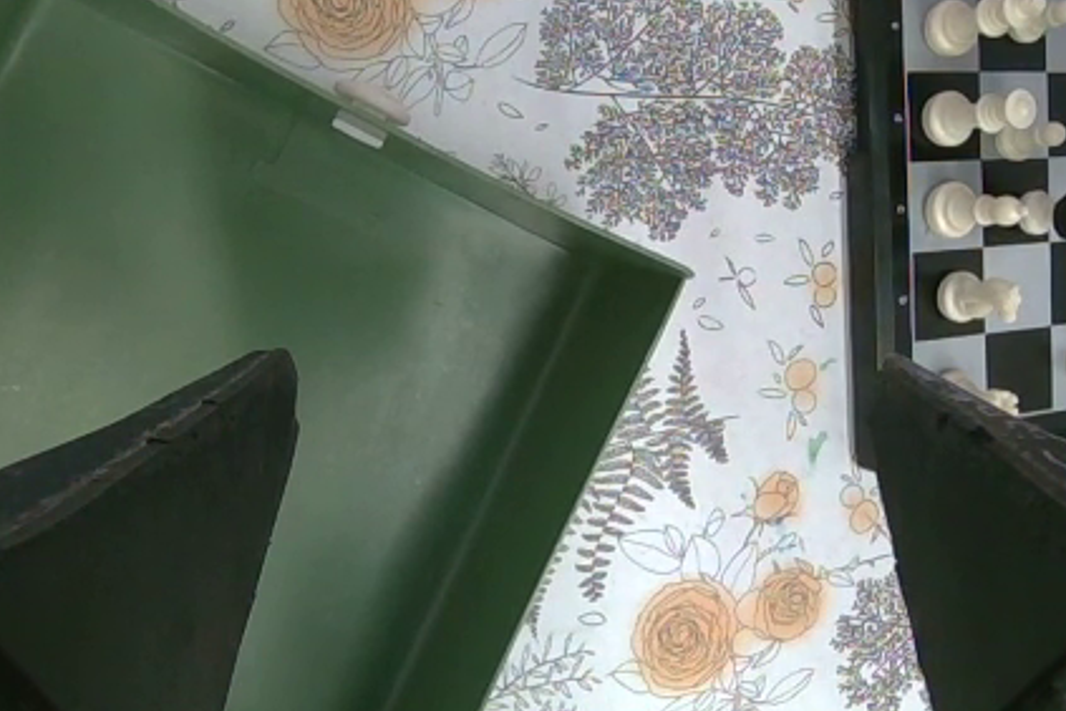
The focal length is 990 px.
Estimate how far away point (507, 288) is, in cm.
30.9
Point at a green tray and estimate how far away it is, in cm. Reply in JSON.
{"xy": [94, 202], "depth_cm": 26.7}
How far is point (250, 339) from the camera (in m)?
0.28
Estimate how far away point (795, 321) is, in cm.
34.7
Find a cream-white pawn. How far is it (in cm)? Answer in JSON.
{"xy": [968, 296], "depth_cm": 34.4}
